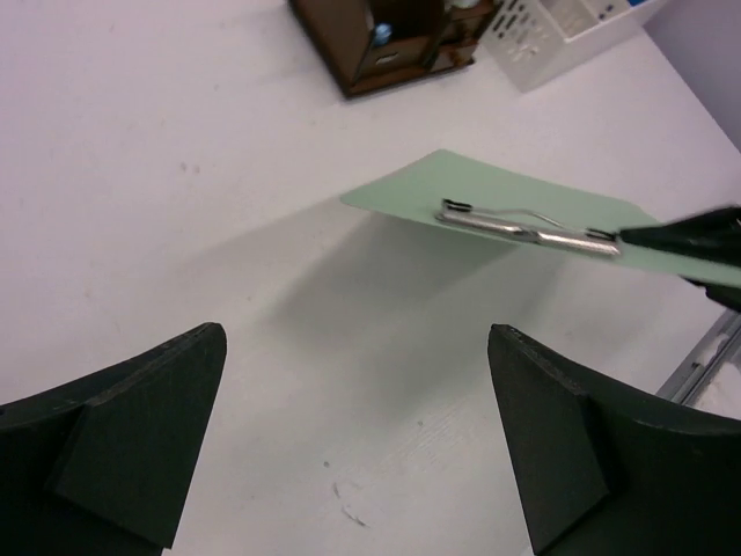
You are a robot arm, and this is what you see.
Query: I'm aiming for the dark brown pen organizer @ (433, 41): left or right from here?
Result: Right.
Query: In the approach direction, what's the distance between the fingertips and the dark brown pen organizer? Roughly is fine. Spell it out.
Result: Forty-three centimetres.
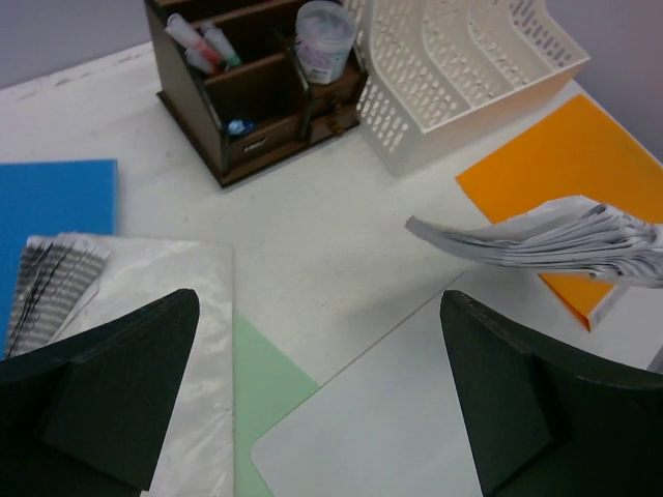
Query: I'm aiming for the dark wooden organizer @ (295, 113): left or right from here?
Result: Left.
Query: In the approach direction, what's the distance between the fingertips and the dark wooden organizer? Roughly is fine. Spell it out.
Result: Thirty-two centimetres.
